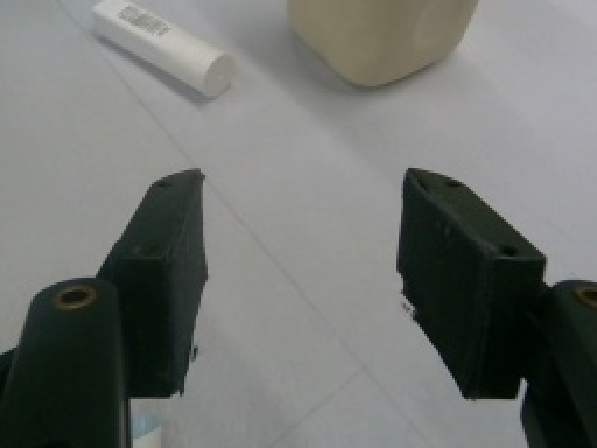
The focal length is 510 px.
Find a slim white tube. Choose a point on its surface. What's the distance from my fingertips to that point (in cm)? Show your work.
Where the fingertips would meet: pixel (298, 210), depth ≈ 11.2 cm
Slim white tube: pixel (129, 24), depth ≈ 27.3 cm
Ahead = object depth - fingertip depth = 27.3 - 11.2 = 16.1 cm
Right of the fingertips ≈ -7.8 cm
Down from the fingertips ≈ -9.1 cm
Distance = √(ahead² + right² + down²) = √(16.1² + (-7.8)² + (-9.1)²) = 20.1 cm
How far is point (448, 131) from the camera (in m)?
0.255
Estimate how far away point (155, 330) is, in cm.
7.4
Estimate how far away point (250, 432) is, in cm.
17.5
